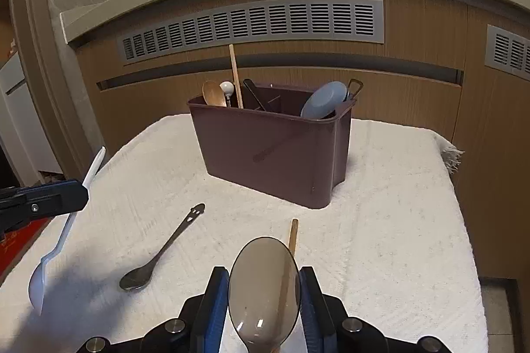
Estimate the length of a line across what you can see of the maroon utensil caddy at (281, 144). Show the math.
Physical size ≈ 18.2 cm
Edges: (195, 132), (347, 154)
Apparent size = √((347 - 195)² + (154 - 132)²) = 154 px
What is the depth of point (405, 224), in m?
0.253
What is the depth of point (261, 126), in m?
0.263
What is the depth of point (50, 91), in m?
0.520
